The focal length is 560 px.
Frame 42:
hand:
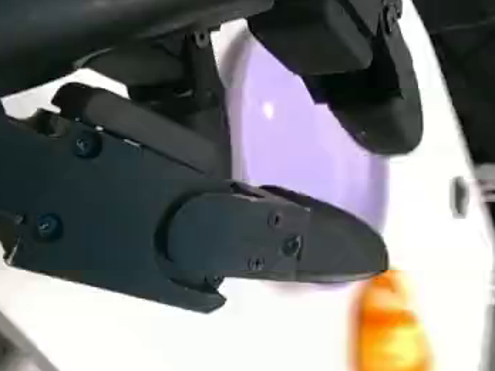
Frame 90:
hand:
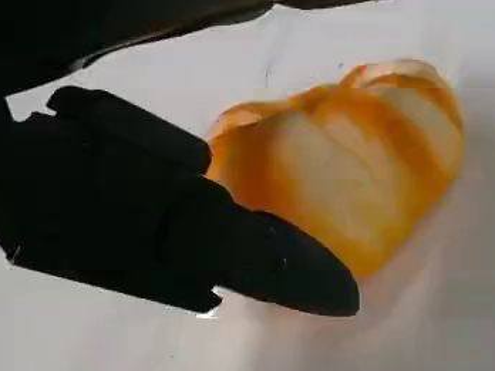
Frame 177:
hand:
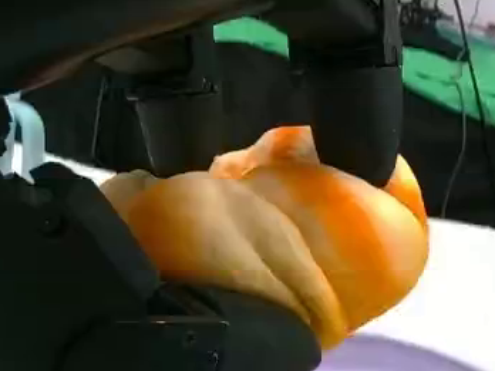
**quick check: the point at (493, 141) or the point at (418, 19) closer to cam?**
The point at (493, 141).

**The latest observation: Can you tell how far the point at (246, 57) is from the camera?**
69.5cm.

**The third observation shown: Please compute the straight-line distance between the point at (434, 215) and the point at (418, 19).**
58.6cm.

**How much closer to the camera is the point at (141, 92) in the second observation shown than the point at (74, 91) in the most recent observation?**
40.4cm.

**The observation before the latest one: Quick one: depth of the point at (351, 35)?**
28.6cm.

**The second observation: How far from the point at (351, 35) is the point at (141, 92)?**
14.1cm.

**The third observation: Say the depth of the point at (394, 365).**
27.9cm.

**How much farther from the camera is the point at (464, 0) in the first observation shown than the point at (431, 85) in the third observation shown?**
11.6cm.

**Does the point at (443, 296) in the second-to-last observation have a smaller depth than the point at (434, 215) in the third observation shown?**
Yep.

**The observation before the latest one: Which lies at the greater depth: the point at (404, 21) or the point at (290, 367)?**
The point at (404, 21).

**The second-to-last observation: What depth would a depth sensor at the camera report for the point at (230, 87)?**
31.2cm.

